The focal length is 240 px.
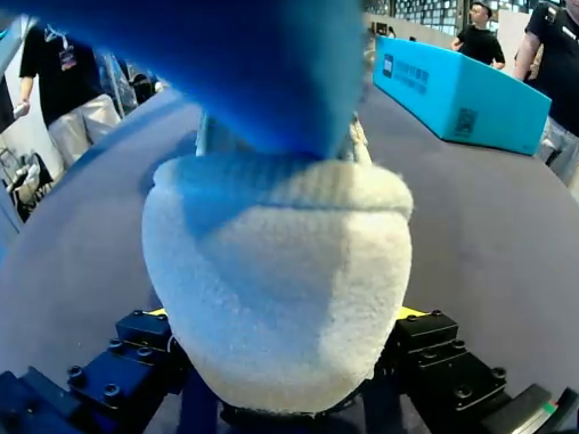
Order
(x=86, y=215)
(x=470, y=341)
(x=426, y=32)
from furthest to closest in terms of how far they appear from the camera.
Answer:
(x=426, y=32)
(x=86, y=215)
(x=470, y=341)

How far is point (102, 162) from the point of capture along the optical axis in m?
0.292

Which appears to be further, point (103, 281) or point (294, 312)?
point (103, 281)

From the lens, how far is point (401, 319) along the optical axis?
7.6 centimetres

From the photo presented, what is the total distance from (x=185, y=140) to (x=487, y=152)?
1.570ft

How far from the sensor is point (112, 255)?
6.43 inches

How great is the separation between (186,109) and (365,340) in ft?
1.648

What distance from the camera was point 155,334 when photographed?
6.5 centimetres

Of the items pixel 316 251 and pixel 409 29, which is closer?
pixel 316 251

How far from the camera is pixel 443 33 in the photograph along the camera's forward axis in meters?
3.776

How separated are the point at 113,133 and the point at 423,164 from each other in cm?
55.6

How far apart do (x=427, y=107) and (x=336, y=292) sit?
0.402m

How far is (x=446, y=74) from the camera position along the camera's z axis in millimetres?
254

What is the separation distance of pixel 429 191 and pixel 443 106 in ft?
0.602

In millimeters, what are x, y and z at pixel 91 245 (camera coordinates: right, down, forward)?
(-189, 28, 171)

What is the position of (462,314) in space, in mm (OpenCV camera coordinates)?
(116, 67, 121)

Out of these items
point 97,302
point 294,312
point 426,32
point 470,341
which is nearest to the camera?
point 294,312

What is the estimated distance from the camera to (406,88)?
0.383 meters

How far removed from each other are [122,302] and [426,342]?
0.181m

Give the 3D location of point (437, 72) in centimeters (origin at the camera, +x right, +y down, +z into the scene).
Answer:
(23.2, -22.7, 27.4)

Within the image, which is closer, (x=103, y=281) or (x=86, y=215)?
(x=103, y=281)

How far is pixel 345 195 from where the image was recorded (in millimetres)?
56

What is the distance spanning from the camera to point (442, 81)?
0.267 m
